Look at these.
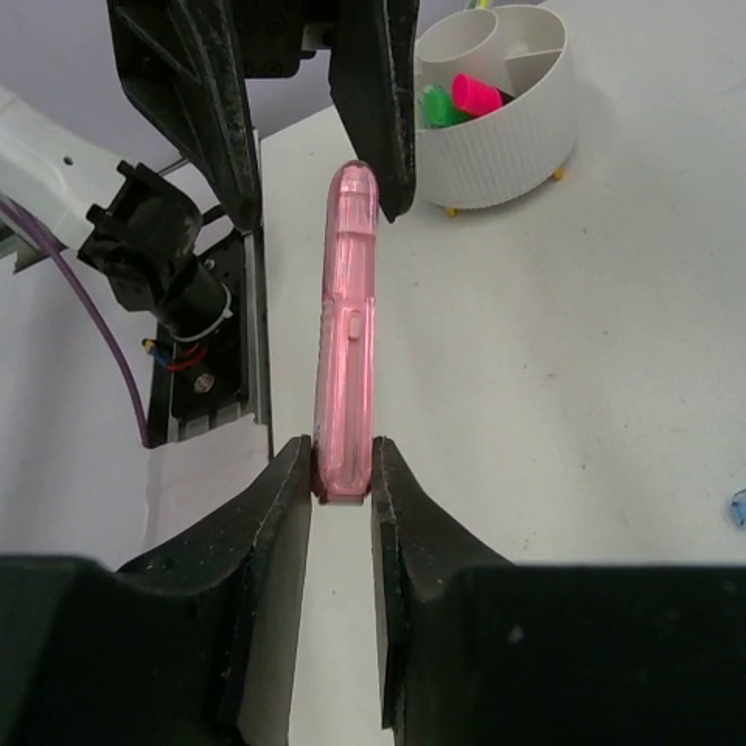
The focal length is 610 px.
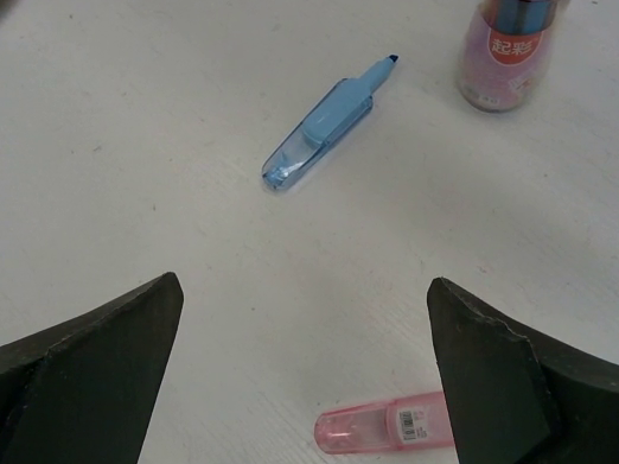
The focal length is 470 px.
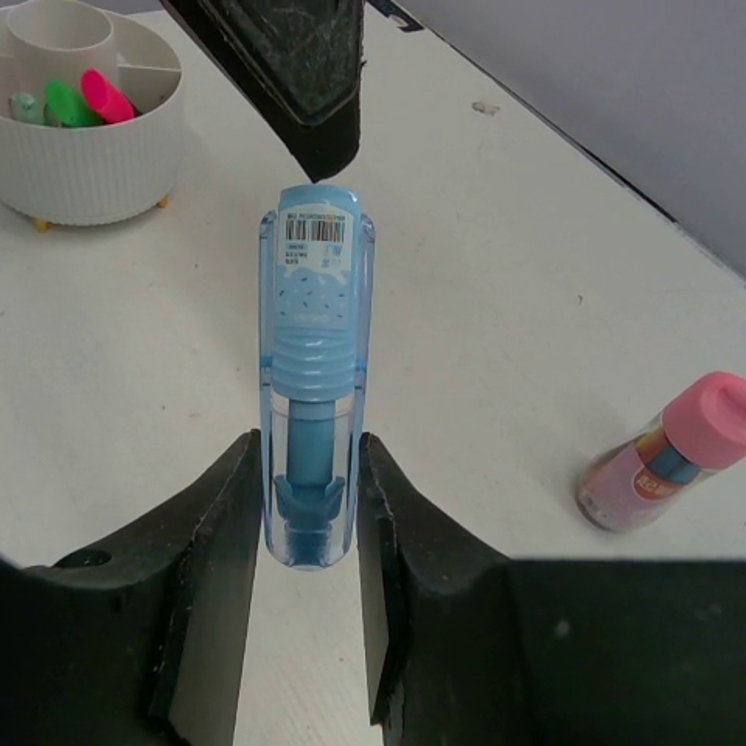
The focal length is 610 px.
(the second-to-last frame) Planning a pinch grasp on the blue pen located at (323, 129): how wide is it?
A grasp on the blue pen located at (323, 129) requires a jaw opening of about 2.6cm.
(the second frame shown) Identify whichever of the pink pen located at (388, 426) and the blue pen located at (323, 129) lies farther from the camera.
As for the pink pen located at (388, 426) and the blue pen located at (323, 129), the farther away is the blue pen.
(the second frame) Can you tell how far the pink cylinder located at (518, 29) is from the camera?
The estimated depth of the pink cylinder located at (518, 29) from the camera is 21.5cm.
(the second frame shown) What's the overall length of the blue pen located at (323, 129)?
The overall length of the blue pen located at (323, 129) works out to 11.8cm.
